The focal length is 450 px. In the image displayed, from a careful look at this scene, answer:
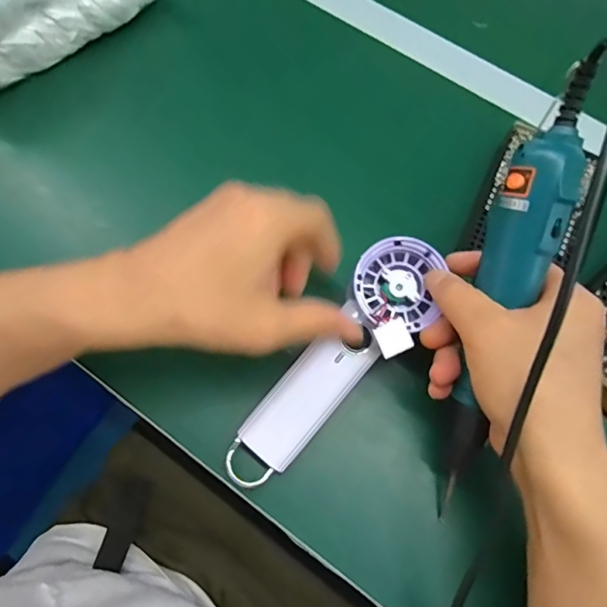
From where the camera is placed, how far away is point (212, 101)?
1.483 feet

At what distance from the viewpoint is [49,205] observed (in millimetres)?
394

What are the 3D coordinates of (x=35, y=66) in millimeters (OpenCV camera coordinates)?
(-245, -216, 406)

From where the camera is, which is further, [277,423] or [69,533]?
[69,533]

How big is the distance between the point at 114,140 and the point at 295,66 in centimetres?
20.3

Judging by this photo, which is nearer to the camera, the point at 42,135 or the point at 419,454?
the point at 419,454

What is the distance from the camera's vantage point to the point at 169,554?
411mm

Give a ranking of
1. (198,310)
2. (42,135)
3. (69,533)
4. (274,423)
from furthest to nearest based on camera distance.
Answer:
1. (69,533)
2. (42,135)
3. (274,423)
4. (198,310)

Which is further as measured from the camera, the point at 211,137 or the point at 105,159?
the point at 211,137

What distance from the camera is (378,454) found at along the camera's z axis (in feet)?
1.059

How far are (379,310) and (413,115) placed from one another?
36.1 centimetres

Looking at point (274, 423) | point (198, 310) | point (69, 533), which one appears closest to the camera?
point (198, 310)

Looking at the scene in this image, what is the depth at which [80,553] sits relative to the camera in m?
0.414

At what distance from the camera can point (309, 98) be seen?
0.500m

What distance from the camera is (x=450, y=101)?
54.7cm

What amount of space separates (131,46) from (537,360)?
1.445 feet

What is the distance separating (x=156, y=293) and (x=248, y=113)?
318 millimetres

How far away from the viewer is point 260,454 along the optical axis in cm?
29.0

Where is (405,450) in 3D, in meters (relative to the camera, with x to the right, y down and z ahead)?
(0.073, 0.106, 0.320)

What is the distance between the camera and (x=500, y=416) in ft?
0.749

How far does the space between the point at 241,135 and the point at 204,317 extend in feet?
1.043

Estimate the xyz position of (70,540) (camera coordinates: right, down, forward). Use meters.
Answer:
(-0.223, 0.227, 0.426)

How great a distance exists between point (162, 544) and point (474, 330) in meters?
0.356
